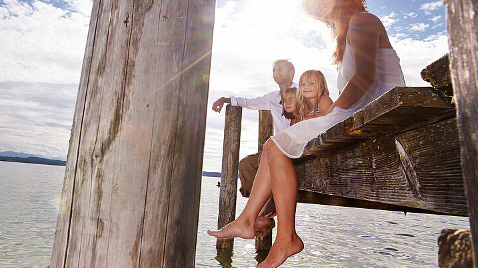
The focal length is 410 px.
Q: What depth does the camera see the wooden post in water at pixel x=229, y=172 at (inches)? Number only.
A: 137.0
